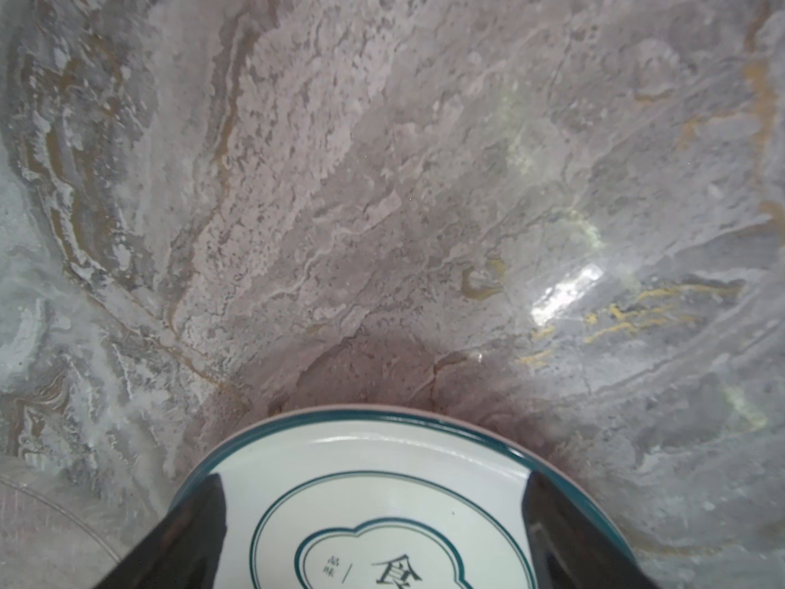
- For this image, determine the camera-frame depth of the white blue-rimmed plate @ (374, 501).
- 14.0 cm.
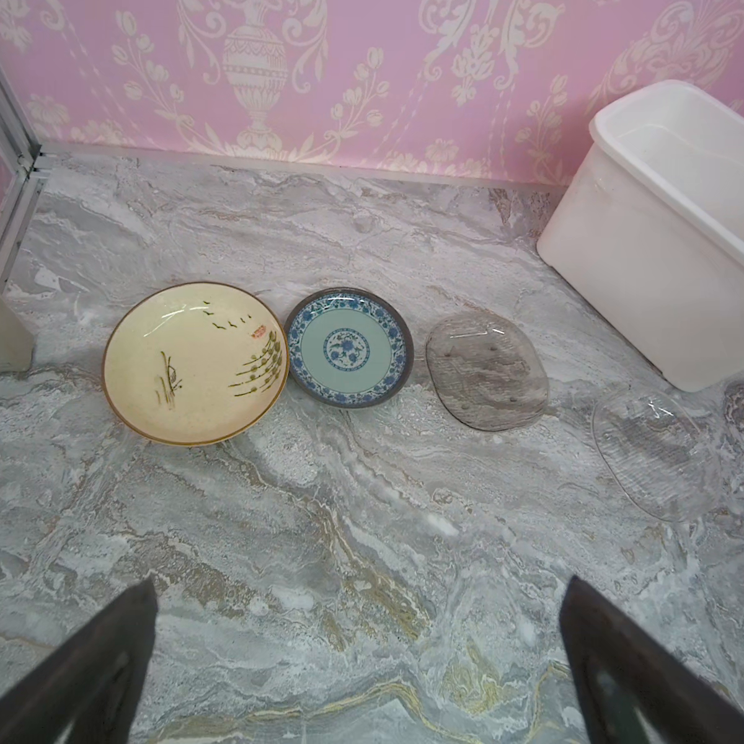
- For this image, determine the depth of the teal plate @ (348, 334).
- 49.7 cm.
